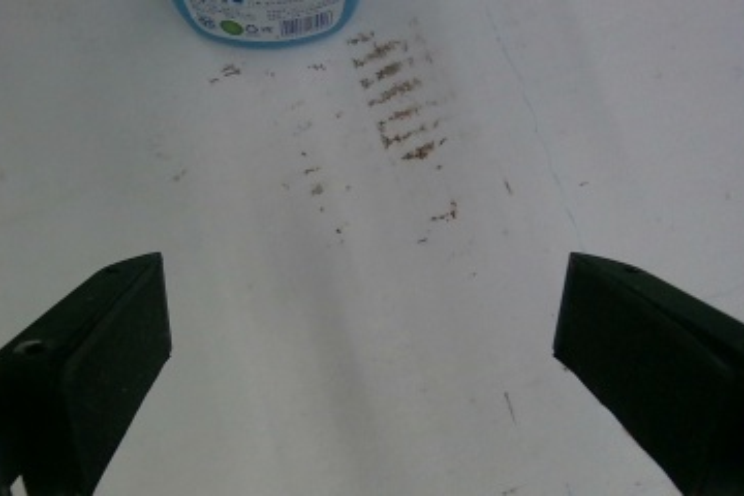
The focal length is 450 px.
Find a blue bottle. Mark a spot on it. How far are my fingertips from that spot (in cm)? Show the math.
Where the fingertips would meet: pixel (355, 273), depth ≈ 11.2 cm
Blue bottle: pixel (244, 23), depth ≈ 20.9 cm
Forward = object depth - fingertip depth = 20.9 - 11.2 = 9.7 cm
Right of the fingertips ≈ -4.4 cm
Down from the fingertips ≈ -11.1 cm
Distance = √(forward² + right² + down²) = √(9.7² + (-4.4)² + (-11.1)²) = 15.4 cm
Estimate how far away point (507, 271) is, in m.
0.221
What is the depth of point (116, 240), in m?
0.218
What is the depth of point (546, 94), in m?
0.230
